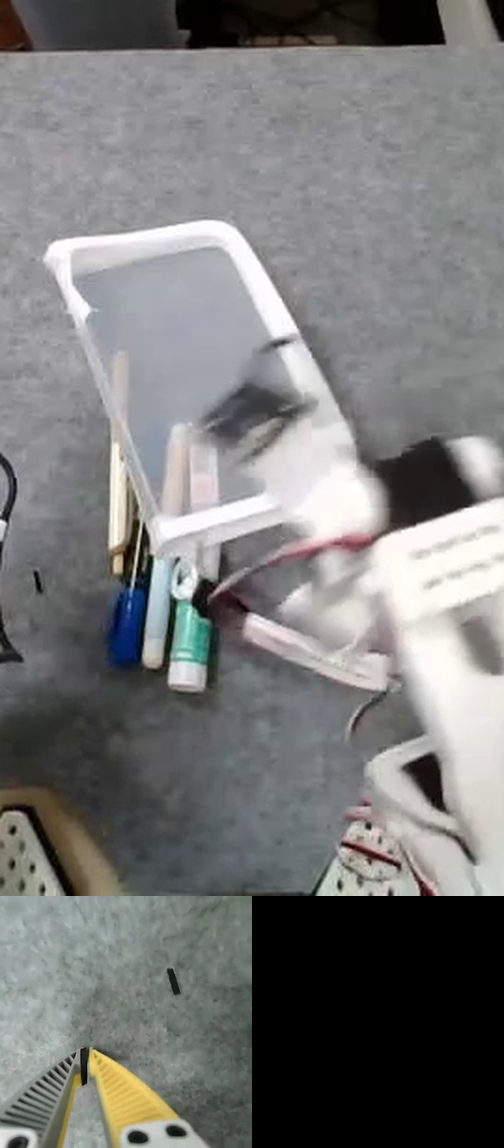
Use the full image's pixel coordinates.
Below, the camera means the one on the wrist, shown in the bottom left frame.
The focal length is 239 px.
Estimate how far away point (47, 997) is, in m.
0.113
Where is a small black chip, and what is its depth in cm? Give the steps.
Pixel: (173, 981)
Endpoints: (169, 968), (177, 994)
Size in the image = sqrt((177 - 169)^2 + (994 - 968)^2) = 27 px
True size ≈ 1.3 cm
Distance from the camera = focal length * true size / size in the image = 239 * 1.3 / 27 = 11.5 cm
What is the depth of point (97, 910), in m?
0.102
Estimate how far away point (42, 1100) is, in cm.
9.2
